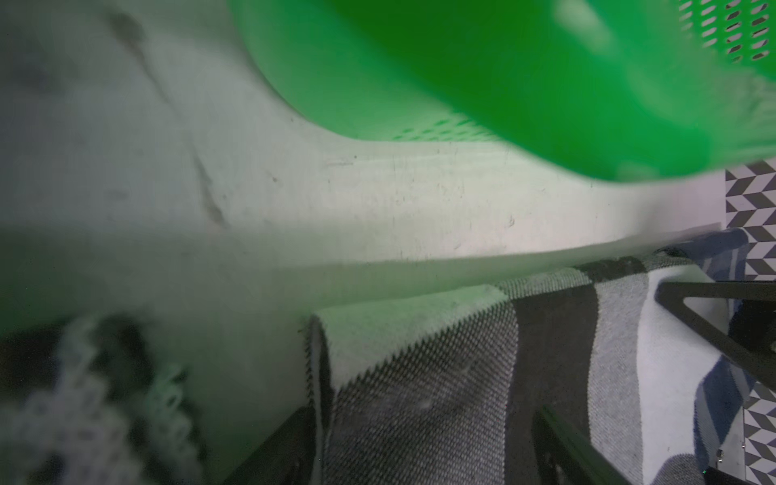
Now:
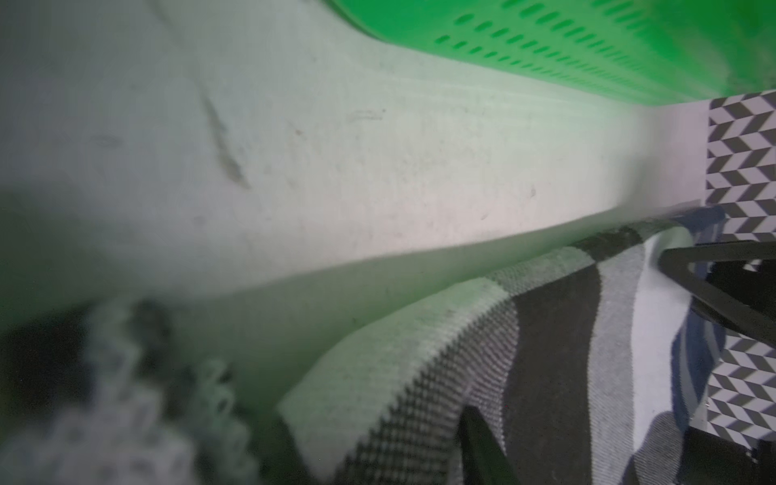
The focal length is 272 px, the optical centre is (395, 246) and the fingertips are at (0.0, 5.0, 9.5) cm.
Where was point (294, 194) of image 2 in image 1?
[269, 231]
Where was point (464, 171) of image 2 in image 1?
[436, 206]
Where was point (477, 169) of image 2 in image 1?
[449, 203]
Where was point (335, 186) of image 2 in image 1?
[307, 222]
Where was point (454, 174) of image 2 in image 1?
[425, 209]
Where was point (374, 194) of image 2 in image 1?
[345, 228]
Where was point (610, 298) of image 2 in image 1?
[610, 319]
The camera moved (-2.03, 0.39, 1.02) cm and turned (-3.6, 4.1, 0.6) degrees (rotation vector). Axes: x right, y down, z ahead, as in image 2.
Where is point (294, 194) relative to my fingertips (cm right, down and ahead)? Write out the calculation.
Same point in image 1: (269, 231)
Lens distortion: small
With the camera's turn undone = (269, 231) rotated by (3.6, -4.1, -0.6) degrees = (243, 214)
Parallax in x = 243 − 294 = -51 px
Pixels from centre = 243 − 395 = -152 px
Depth = (focal length × move right − pixels from centre × move ahead) ÷ parallax = (272 × (-2.03) − (-152) × 1.02) ÷ (-51) = (-552.16 − (-155.04)) ÷ (-51) = -397.12 ÷ (-51) = 7.8 cm
Right of the camera = (x − centre x) × depth ÷ focal length = (294 − 395) × 7.8 ÷ 272 = -2.9 cm
Down from the camera = (y − centre y) × depth ÷ focal length = (194 − 246) × 7.8 ÷ 272 = -1.5 cm
From the fingertips = (right, down, depth) − fingertips = (-2.9, -1.5, 7.8) − (0.0, 5.0, 9.5) = (-2.9, -6.5, -1.7) cm
Between the fingers? no
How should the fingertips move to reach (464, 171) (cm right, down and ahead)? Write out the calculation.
Same point in image 1: (436, 206)
Lens distortion: small
With the camera's turn undone = (436, 206) rotated by (3.6, -4.1, -0.6) degrees = (416, 188)
Parallax in x = 416 − 464 = -48 px
Pixels from centre = 416 − 395 = 21 px
Depth = (focal length × move right − pixels from centre × move ahead) ÷ parallax = (272 × (-2.03) − 21 × 1.02) ÷ (-48) = (-552.16 − 21.42) ÷ (-48) = -573.58 ÷ (-48) = 11.9 cm
Right of the camera ≈ 3.0 cm
Down from the camera ≈ -3.1 cm
From the fingertips = (right, down, depth) − fingertips = (3.0, -3.1, 11.9) − (0.0, 5.0, 9.5) = (3.0, -8.1, 2.4) cm
Between the fingers? no
